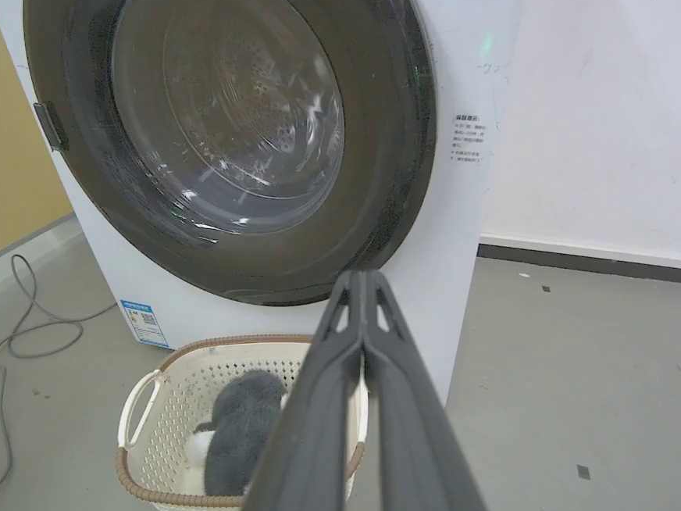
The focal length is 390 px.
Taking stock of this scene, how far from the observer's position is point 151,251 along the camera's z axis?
564 millimetres

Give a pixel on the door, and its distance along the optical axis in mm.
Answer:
[396,177], 380 mm

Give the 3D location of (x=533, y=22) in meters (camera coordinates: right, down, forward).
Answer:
(0.372, -0.450, 0.715)

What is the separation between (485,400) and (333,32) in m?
0.621

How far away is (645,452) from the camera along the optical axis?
57.0cm

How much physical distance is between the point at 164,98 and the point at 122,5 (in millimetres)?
111

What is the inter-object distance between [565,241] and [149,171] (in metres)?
0.913

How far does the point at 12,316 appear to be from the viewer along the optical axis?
91.8cm

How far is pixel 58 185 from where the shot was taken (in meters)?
1.123

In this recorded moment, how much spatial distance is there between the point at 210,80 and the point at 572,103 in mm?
710

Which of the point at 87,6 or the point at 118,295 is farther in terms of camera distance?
the point at 118,295

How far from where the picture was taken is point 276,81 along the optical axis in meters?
0.451

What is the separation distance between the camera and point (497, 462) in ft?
1.888

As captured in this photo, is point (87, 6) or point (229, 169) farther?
point (229, 169)

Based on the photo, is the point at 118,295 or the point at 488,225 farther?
the point at 488,225

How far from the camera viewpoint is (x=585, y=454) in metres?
0.576

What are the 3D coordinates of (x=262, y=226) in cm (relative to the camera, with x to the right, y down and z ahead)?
(-10.8, -4.0, 53.2)

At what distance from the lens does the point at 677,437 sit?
58.6 cm
